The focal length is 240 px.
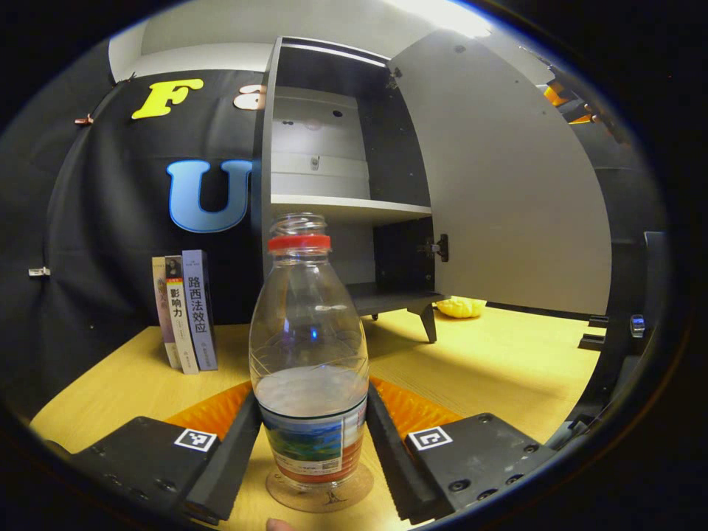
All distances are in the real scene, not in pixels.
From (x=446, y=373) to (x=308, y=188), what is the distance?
0.629m

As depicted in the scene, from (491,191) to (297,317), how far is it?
0.414 meters

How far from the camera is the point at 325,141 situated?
0.686 meters

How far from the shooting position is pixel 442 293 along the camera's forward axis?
1.570 ft

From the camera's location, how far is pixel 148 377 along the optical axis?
265 mm

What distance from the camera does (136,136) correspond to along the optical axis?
46.3 centimetres

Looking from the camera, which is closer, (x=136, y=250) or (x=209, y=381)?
(x=209, y=381)

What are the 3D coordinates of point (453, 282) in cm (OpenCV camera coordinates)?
(20.5, 3.7, 45.0)

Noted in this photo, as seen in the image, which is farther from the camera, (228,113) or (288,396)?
(228,113)

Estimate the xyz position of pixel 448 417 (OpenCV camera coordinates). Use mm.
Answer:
(51, 82, 86)

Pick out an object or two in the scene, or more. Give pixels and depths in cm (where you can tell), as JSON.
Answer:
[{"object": "clear plastic bottle", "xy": [310, 346]}, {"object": "cabinet", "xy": [319, 206], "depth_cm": 37.9}, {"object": "round cork coaster", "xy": [319, 498]}]

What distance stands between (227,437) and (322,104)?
98.1 cm

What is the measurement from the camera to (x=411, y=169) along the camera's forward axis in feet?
1.822

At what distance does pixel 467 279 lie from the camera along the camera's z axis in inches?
16.43

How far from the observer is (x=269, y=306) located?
0.331 feet

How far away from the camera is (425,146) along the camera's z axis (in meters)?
0.483

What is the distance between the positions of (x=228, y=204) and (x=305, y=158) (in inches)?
12.34

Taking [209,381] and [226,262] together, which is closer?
[209,381]
